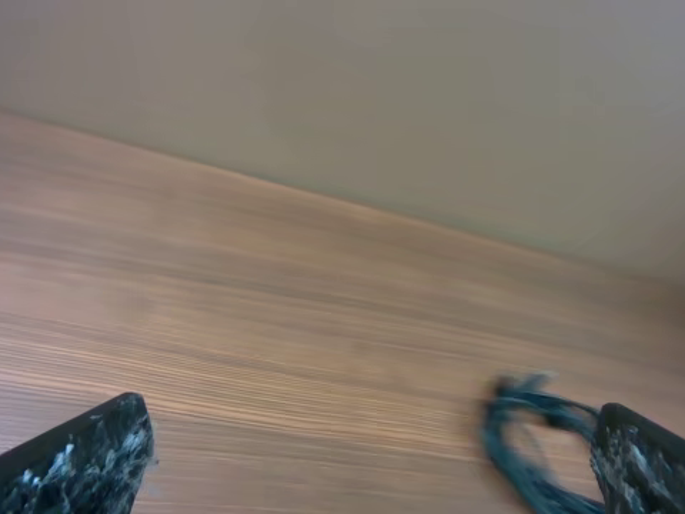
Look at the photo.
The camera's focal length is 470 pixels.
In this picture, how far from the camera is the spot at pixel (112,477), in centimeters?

8.6cm

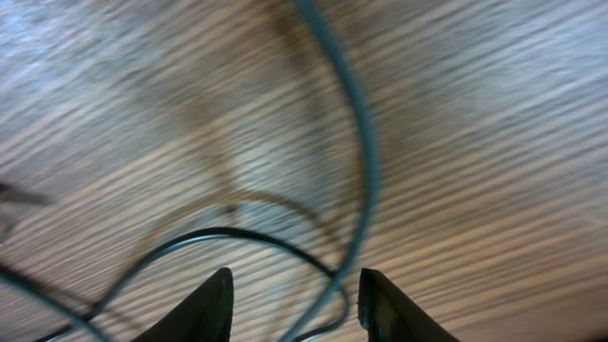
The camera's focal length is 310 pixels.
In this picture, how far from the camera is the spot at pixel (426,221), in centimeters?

11.3cm

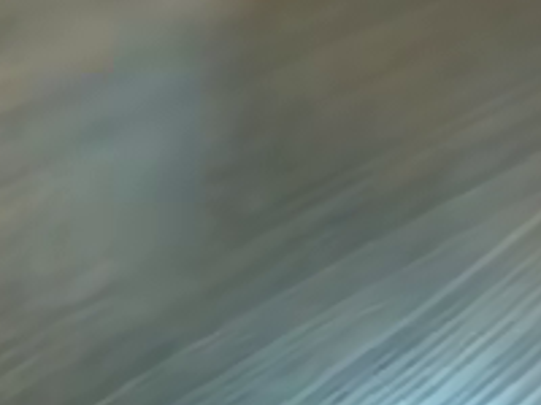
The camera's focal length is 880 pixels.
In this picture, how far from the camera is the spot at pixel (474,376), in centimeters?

32.7cm

